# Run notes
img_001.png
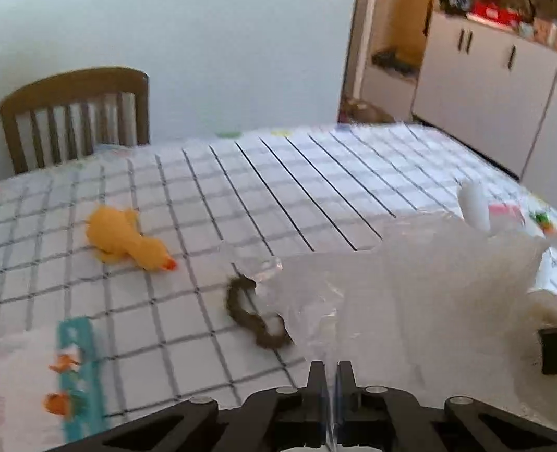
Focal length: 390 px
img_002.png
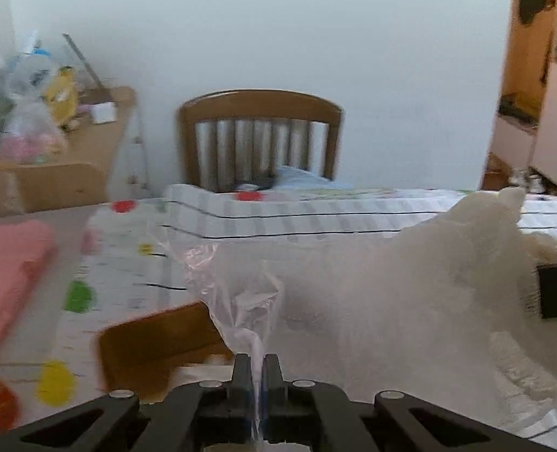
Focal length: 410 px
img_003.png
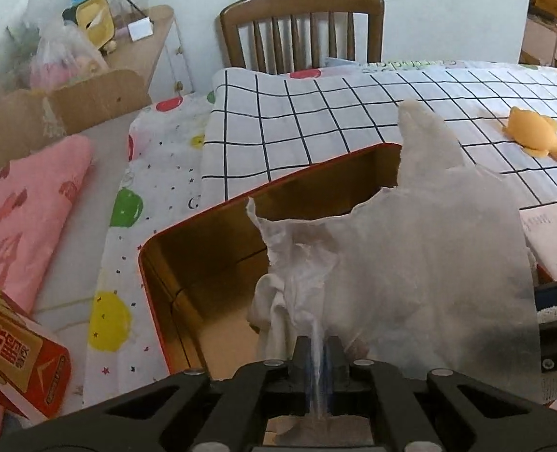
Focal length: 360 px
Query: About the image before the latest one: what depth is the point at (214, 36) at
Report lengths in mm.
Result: 1078 millimeters.
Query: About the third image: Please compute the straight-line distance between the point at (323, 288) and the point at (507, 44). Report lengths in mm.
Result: 1517 millimeters.
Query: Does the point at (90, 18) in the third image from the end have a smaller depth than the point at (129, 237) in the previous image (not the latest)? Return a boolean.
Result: False
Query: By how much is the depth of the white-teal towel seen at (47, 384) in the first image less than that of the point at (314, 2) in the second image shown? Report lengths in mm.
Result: 871 millimeters.
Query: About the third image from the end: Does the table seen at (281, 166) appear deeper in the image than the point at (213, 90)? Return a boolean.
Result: False
